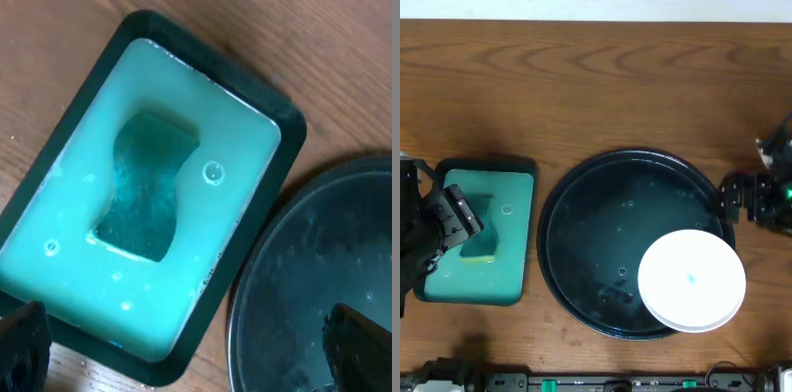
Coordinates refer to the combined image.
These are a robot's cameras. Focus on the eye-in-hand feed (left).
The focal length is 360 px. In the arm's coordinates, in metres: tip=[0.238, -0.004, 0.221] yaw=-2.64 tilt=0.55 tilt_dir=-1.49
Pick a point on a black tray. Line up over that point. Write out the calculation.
Black tray: pixel (381, 262)
Where the gripper would land: (124, 245)
Gap right in the image ≈ 0.274 m
Gap up in the image ≈ -0.021 m
Image right, in the arm's axes = (cos(yaw), sin(yaw)) = (cos(-2.64), sin(-2.64)) = (-0.877, -0.481)
Image up, in the arm's axes = (-sin(yaw), cos(yaw)) = (0.481, -0.877)
Move = gap right · image right + gap up · image up = 0.274 · (-0.877, -0.481) + (-0.021) · (0.481, -0.877) = (-0.250, -0.113) m
New position = tip + move = (0.238, -0.004) + (-0.250, -0.113) = (-0.012, -0.117) m
Distance to move = √((-0.250)² + (-0.113)²) = 0.274 m
Lined up to begin with (within 0.02 m)? 0.274 ≥ 0.02, so no
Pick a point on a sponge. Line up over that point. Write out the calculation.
Sponge: pixel (147, 186)
Where the gripper would land: (124, 245)
Gap right in the image ≈ 0.019 m
Gap up in the image ≈ 0.052 m
Image right, in the arm's axes = (cos(yaw), sin(yaw)) = (cos(-2.64), sin(-2.64)) = (-0.877, -0.481)
Image up, in the arm's axes = (-sin(yaw), cos(yaw)) = (0.481, -0.877)
Move = gap right · image right + gap up · image up = 0.019 · (-0.877, -0.481) + 0.052 · (0.481, -0.877) = (0.008, -0.055) m
New position = tip + move = (0.238, -0.004) + (0.008, -0.055) = (0.246, -0.059) m
Distance to move = √(0.008² + (-0.055)²) = 0.056 m
Lined up to begin with (within 0.02 m)? 0.056 ≥ 0.02, so no
